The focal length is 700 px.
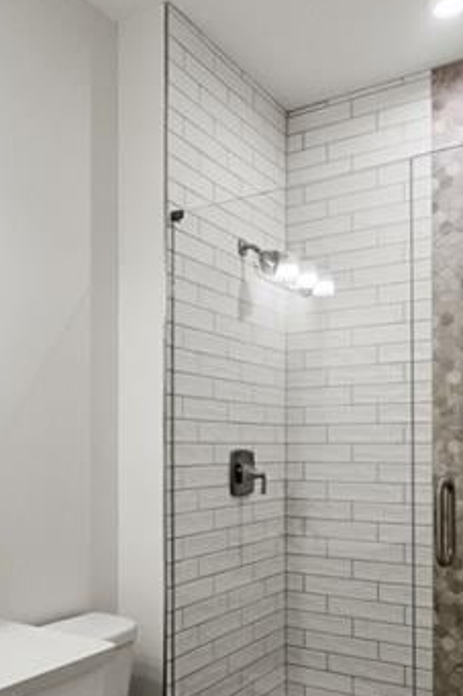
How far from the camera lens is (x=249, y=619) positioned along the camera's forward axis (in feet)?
8.03

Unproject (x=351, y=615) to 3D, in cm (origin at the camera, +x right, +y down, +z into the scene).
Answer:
(41, 94, 243)

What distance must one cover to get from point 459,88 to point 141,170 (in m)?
1.27

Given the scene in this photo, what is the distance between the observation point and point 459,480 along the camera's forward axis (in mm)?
2375

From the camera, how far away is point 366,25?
261cm

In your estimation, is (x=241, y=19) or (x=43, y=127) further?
(x=241, y=19)

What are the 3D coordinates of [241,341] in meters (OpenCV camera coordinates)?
(0.03, -0.01, 2.53)

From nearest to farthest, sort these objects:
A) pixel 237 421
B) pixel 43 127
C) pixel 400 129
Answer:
pixel 43 127 < pixel 237 421 < pixel 400 129

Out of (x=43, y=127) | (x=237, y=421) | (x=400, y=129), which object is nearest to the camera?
(x=43, y=127)

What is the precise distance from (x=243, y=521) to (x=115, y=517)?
493 millimetres

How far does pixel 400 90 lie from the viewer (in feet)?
9.70

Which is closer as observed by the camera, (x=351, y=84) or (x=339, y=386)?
(x=339, y=386)

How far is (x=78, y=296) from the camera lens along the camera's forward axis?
85.2 inches

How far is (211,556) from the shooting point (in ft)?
7.64

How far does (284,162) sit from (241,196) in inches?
18.4

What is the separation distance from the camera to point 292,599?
8.31ft

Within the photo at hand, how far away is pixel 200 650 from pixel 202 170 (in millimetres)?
1637

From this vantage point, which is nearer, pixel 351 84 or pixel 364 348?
pixel 364 348

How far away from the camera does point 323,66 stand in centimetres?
285

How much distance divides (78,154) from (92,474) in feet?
3.28

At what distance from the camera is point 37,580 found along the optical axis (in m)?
1.87

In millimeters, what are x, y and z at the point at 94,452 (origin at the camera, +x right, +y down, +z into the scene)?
(-436, 334, 2166)

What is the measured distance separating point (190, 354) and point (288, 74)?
4.09ft
